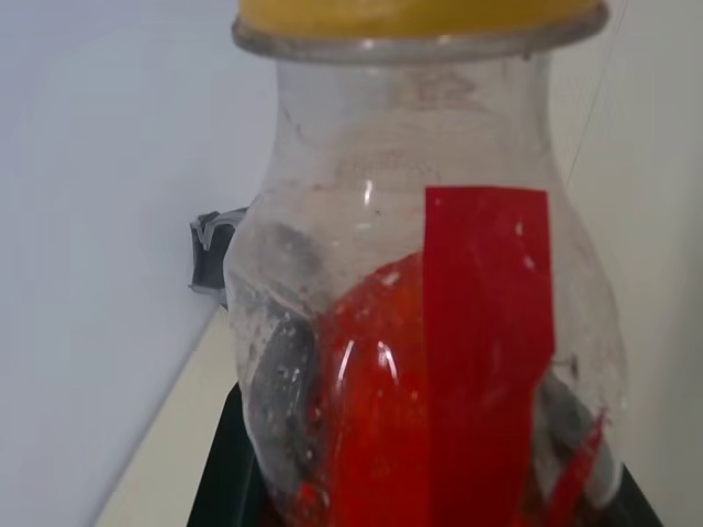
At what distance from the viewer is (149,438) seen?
0.53 metres

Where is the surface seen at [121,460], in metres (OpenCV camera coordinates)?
(-0.284, 0.241, 0.523)

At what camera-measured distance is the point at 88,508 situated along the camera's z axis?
502 mm

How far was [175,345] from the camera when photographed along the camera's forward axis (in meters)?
0.56

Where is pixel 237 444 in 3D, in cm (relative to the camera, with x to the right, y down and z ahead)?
(-1.8, 2.8, 6.8)

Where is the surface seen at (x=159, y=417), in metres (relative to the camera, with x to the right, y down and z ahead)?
(-0.242, 0.192, 0.538)

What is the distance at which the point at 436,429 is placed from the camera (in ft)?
0.20

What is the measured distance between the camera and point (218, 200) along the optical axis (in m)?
0.55

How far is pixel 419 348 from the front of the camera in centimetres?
7.3

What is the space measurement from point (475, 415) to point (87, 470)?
1.935 ft

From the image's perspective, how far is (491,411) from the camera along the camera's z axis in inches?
2.55

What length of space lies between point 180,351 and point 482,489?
564 millimetres

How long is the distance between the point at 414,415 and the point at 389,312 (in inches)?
1.13

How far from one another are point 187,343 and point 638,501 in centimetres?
56.9

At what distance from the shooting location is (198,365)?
54.0cm

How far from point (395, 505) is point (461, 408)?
16 mm

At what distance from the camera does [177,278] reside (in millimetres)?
554

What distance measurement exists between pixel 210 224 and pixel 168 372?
0.20m
